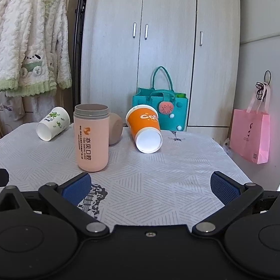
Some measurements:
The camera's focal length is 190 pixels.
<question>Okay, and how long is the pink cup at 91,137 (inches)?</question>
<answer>About 4.8in</answer>
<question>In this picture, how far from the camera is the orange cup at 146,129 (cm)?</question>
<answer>About 39.7cm</answer>
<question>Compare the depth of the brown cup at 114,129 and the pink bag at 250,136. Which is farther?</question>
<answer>The pink bag</answer>
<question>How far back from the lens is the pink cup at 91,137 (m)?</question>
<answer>About 0.287m</answer>
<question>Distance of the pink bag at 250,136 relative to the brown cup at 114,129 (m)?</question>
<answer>About 0.806m</answer>
